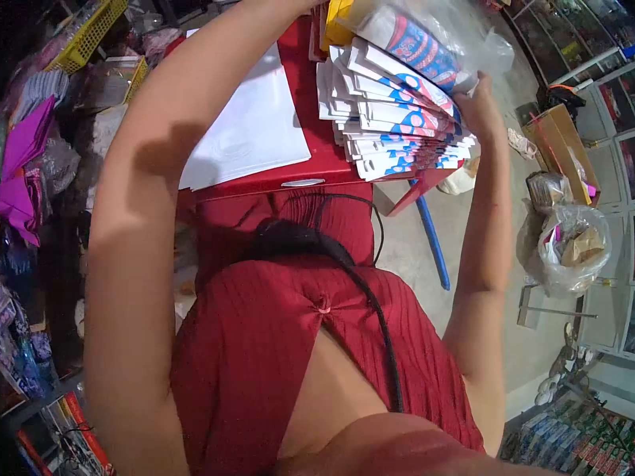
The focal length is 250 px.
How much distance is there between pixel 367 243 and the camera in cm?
47.1

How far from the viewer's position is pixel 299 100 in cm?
38.7

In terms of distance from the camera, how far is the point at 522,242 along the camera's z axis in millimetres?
958

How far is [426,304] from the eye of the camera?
2.829ft

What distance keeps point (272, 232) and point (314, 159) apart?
160 mm

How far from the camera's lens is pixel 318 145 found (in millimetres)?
384

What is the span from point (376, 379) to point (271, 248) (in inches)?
13.47

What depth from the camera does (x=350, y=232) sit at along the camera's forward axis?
449 millimetres

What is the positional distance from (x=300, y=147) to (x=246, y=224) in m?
0.19

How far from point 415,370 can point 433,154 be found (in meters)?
0.34

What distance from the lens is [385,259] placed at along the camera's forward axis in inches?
34.45

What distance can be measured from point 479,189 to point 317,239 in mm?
288

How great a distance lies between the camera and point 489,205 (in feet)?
0.85

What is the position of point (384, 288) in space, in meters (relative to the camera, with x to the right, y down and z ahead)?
(0.067, 0.051, 0.237)

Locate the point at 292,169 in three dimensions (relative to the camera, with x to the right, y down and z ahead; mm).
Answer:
(-41, -112, 390)

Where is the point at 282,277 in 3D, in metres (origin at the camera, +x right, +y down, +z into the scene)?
(-0.033, 0.036, 0.224)

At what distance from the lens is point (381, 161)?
35.8 cm
